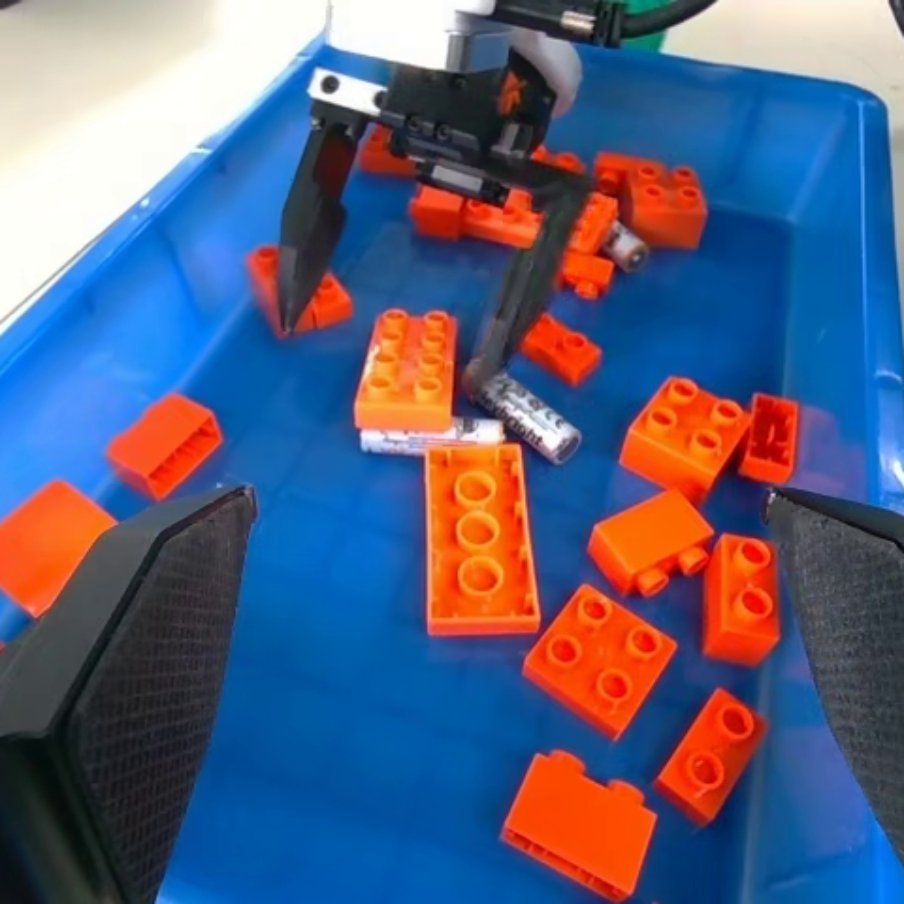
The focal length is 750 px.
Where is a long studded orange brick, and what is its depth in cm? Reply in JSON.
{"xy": [407, 385], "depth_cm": 23.2}
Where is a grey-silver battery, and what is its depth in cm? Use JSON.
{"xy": [503, 396], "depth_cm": 23.8}
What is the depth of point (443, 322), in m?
0.251
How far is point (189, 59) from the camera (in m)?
0.414
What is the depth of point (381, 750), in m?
0.181
